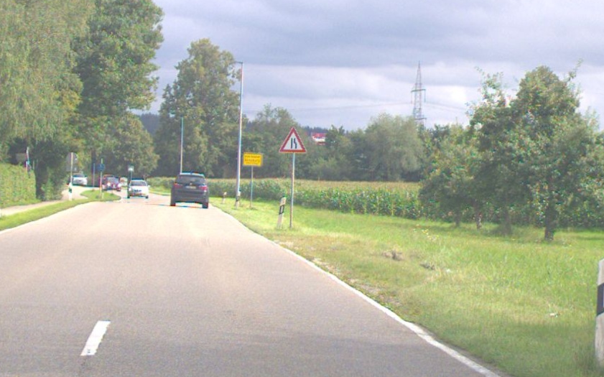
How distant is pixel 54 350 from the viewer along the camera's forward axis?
762 inches

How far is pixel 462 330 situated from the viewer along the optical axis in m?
24.0

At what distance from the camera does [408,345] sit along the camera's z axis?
21.8 meters

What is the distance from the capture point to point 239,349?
65.8ft

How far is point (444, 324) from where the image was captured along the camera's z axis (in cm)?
2500

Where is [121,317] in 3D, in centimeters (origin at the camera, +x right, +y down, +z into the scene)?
(-170, 120, 2315)

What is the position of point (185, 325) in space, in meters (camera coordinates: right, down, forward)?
(-1.07, 1.25, 22.68)

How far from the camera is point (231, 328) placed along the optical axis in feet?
74.7

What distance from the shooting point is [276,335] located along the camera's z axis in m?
22.0

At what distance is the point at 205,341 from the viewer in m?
20.8

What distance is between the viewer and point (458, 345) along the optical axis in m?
22.2

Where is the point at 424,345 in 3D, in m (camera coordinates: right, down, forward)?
(1.09, 1.39, 21.89)
